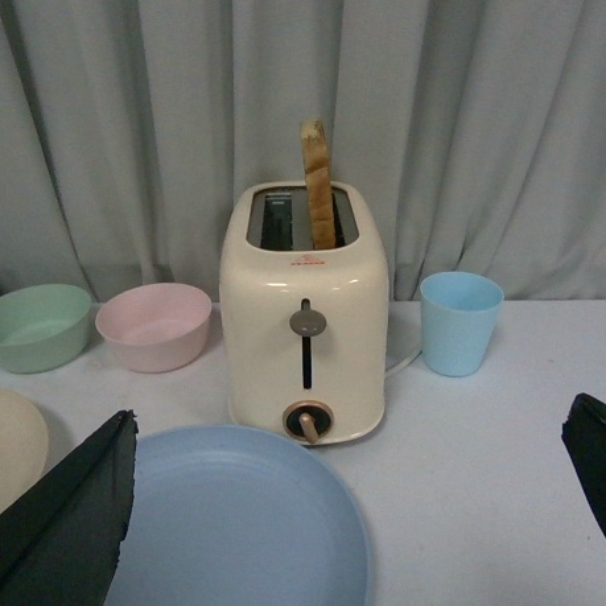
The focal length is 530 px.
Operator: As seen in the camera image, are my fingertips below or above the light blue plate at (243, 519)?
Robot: Above.
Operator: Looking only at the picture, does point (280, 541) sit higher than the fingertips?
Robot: No.
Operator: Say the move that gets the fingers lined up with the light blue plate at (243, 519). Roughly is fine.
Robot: Left by 0.04 m, down by 0.26 m.
